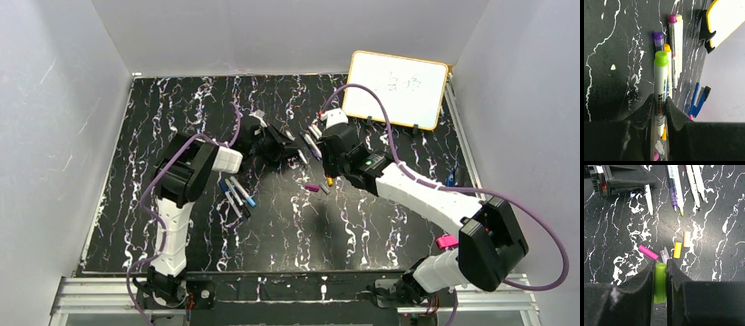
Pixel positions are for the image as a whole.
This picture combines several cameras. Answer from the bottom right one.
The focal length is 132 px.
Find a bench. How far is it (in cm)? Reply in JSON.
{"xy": [736, 265], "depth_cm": 26.6}
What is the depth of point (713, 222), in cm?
26.2
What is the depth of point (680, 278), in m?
0.09
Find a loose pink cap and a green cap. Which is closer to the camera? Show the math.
Loose pink cap: at (648, 252), depth ≈ 25.6 cm
Green cap: at (660, 282), depth ≈ 11.7 cm
Comparison: 11.7 < 25.6
Closer: green cap
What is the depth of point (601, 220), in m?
0.26
